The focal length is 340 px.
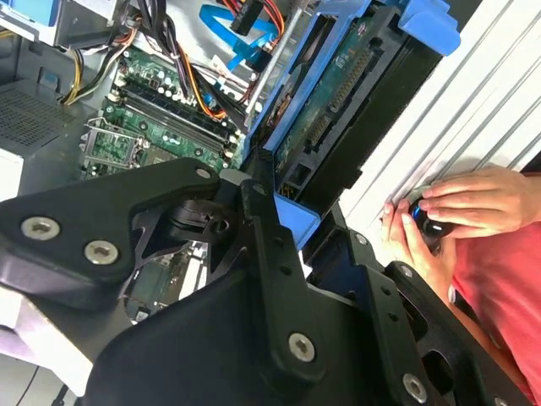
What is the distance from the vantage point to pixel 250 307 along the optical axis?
2.90 inches

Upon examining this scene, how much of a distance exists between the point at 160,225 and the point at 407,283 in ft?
0.267

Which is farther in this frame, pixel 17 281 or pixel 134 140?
pixel 134 140

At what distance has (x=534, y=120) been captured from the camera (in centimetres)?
43.8

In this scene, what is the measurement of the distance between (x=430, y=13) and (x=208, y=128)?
343 mm

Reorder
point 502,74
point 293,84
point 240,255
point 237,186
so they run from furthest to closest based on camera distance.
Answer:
1. point 502,74
2. point 293,84
3. point 237,186
4. point 240,255

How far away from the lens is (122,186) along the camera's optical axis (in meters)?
0.085

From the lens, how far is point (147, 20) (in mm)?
302

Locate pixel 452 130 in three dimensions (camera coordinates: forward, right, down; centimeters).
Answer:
(44.6, 24.6, -9.5)

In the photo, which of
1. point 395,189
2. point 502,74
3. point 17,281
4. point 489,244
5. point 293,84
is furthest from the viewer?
point 489,244

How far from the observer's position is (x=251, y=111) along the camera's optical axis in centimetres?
29.0

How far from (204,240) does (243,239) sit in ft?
0.067

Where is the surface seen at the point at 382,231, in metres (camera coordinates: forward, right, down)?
(0.509, 0.172, 0.045)

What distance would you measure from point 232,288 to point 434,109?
44.1cm

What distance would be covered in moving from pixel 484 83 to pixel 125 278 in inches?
19.19

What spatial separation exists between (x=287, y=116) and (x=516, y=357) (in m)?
0.714

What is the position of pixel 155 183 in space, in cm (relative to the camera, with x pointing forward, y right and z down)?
(9.2, -3.1, -0.5)

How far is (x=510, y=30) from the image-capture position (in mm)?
385

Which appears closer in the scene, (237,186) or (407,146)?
(237,186)

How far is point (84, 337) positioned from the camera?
60 millimetres

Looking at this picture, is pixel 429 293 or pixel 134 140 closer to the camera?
pixel 429 293

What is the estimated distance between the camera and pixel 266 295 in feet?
0.232

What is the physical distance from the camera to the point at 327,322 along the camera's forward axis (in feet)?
0.266
